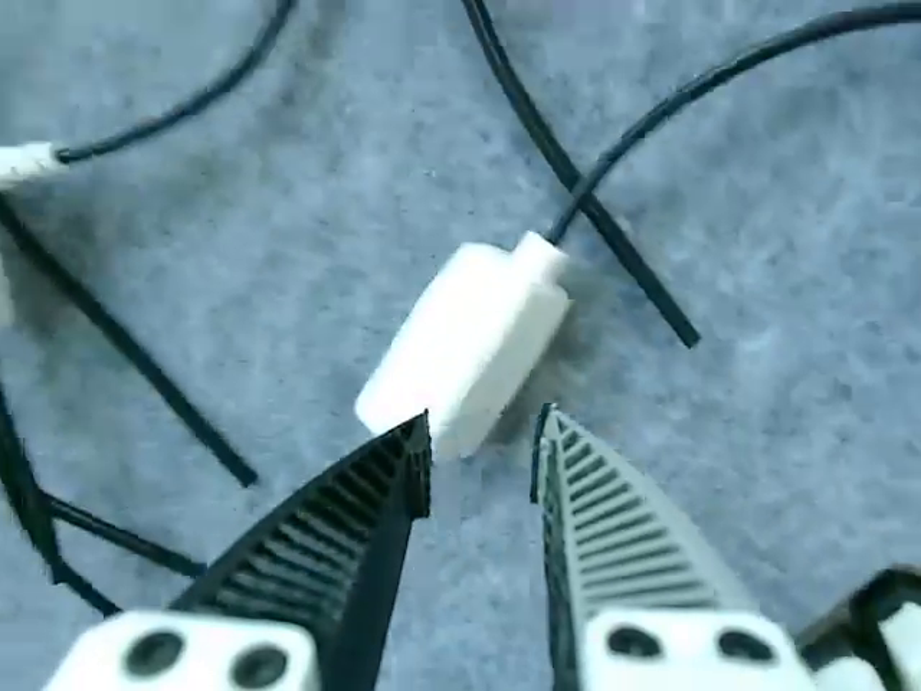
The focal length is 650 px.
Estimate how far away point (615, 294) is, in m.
0.151
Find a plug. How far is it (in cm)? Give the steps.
Position in the image: (487, 315)
Edge pixels: (415, 307), (524, 379)
Size in pixels = √((524 - 415)² + (379 - 307)²) = 131 px
Physical size ≈ 3.0 cm
Depth = focal length × physical size / size in pixels = 650 × 3.0 / 131 = 14.9 cm
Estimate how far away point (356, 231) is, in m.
0.161
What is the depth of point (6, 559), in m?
0.225
